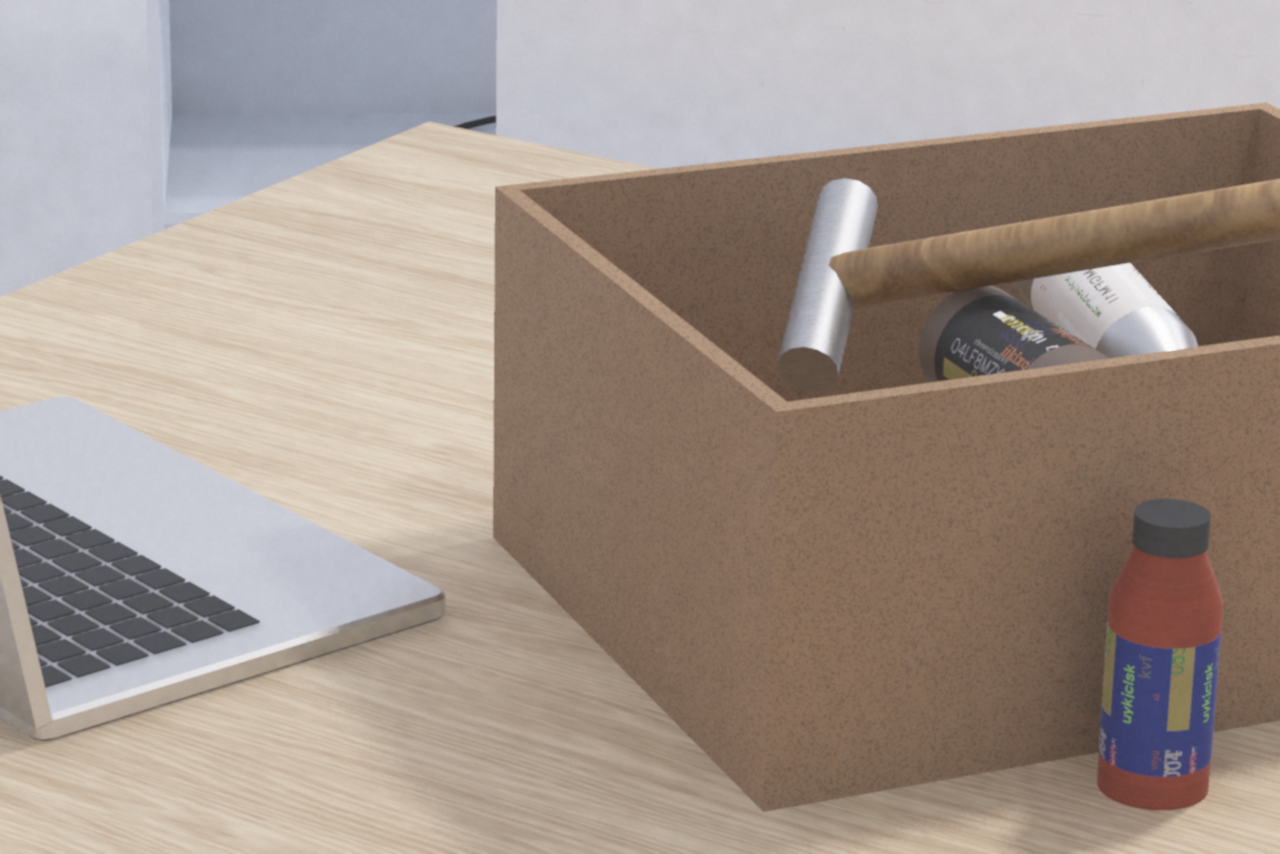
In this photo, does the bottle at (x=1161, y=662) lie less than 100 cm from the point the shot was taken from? no
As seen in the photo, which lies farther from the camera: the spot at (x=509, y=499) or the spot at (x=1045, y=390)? the spot at (x=509, y=499)
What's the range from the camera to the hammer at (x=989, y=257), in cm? 169 cm
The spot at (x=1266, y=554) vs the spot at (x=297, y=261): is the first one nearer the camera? yes
